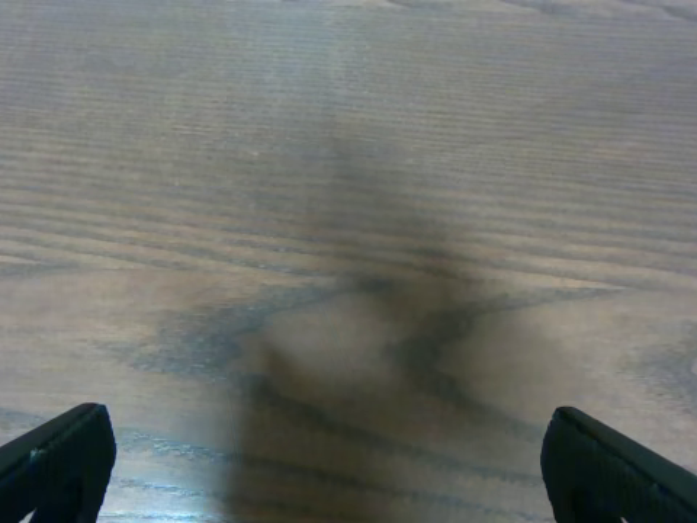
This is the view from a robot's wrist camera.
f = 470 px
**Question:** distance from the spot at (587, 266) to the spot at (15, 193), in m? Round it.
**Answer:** 0.28

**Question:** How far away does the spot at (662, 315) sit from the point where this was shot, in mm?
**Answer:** 217

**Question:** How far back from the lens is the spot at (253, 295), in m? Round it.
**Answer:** 0.21

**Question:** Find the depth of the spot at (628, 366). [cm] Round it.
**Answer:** 21

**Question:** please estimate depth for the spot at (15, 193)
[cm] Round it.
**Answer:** 22

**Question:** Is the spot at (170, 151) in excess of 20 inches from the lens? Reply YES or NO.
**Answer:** NO

